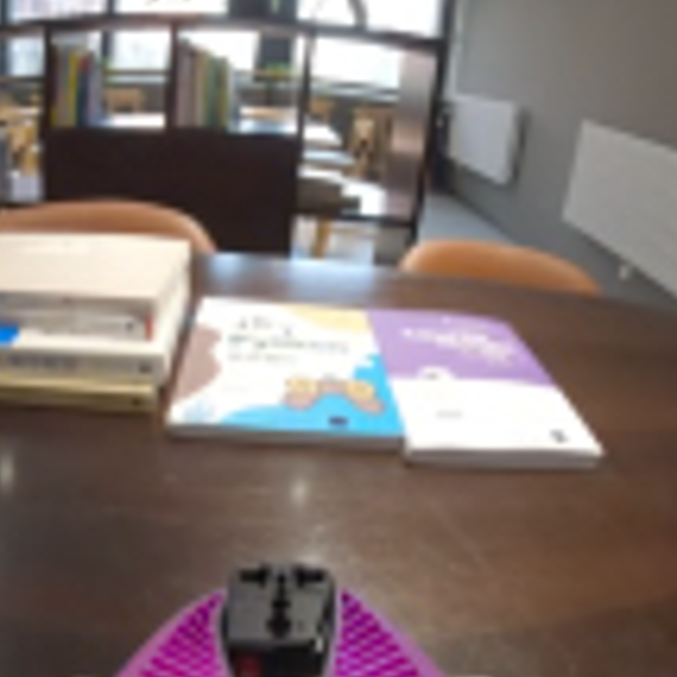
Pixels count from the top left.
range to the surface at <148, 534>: 0.320 meters
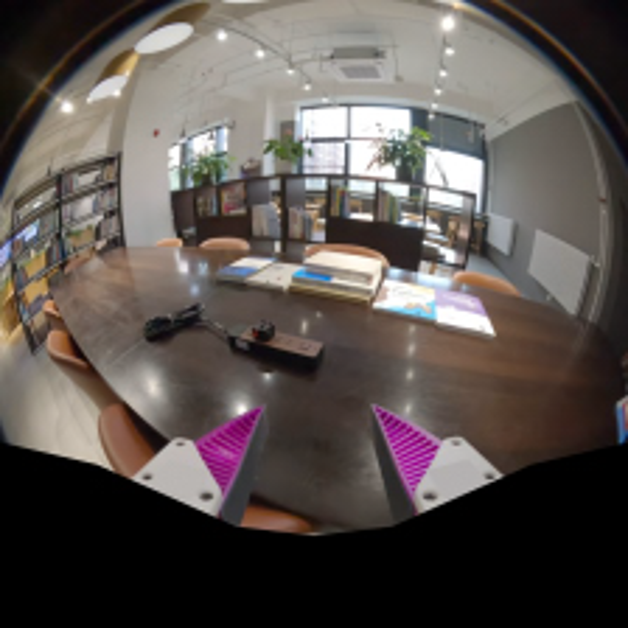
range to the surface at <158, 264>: 1.094 meters
